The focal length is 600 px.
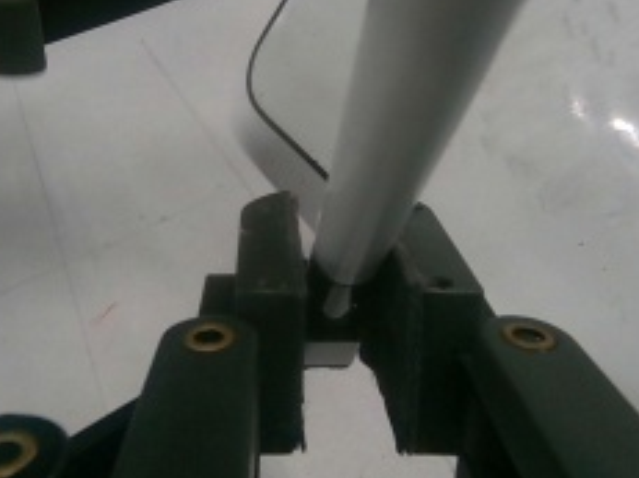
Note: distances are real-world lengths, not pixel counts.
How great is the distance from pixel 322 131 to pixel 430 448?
0.606 ft

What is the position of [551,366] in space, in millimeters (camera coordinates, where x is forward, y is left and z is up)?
(68, -25, -14)

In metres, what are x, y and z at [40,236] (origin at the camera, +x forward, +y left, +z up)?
(0.287, 0.138, 0.001)

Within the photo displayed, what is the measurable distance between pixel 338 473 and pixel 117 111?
0.854 feet

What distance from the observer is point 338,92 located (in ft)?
0.81

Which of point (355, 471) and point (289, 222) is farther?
point (355, 471)

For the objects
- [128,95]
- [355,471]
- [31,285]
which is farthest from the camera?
[128,95]

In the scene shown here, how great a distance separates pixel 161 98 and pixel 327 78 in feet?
0.48

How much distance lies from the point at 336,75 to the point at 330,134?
0.088 feet

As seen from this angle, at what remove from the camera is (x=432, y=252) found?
3.38 inches

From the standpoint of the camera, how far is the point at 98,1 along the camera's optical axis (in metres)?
0.47

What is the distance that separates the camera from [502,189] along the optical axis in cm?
18.8

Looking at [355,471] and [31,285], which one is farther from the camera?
[31,285]

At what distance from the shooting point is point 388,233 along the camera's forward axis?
0.256 ft

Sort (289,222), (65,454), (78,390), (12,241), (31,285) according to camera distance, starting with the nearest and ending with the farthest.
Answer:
(65,454) < (289,222) < (78,390) < (31,285) < (12,241)

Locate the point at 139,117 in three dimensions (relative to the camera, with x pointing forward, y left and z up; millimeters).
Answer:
(349, 107, 73)

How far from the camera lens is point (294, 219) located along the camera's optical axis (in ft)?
0.32

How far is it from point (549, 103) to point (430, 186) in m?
0.04

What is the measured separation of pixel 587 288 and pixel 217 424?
13.4 centimetres

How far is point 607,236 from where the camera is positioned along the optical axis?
16.5cm

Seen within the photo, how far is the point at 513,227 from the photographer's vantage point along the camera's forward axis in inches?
7.20

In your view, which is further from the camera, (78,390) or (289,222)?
(78,390)

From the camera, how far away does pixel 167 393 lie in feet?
0.20
